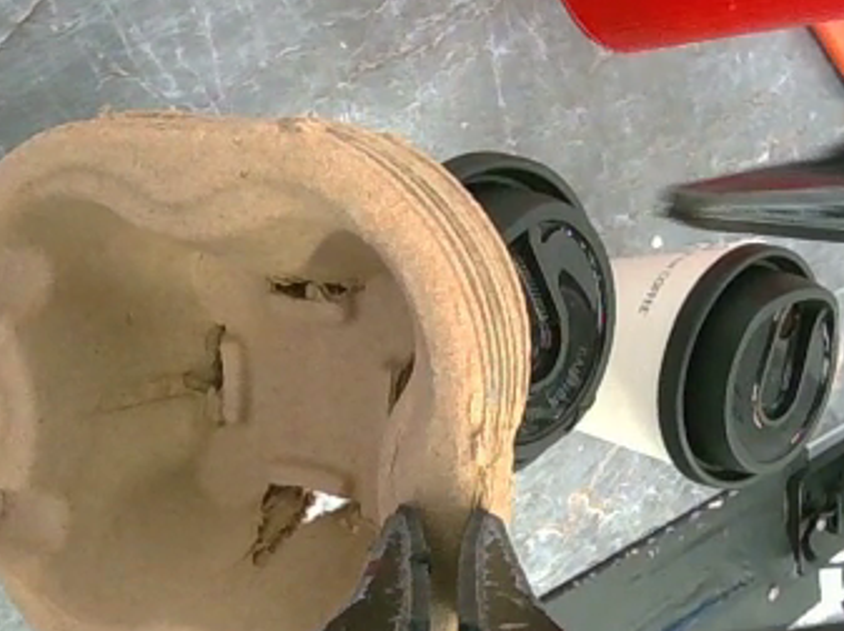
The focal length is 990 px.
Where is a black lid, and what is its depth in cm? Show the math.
Location: (564, 276)
Edge pixels: (514, 159), (576, 422)
Size in the image = √((576 − 514)² + (422 − 159)²) = 270 px
Physical size ≈ 7.6 cm
Distance from the camera = focal length × physical size / size in the image = 990 × 7.6 / 270 = 27.9 cm
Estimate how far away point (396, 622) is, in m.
0.10
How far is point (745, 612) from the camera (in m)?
0.59
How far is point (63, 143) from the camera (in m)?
0.15
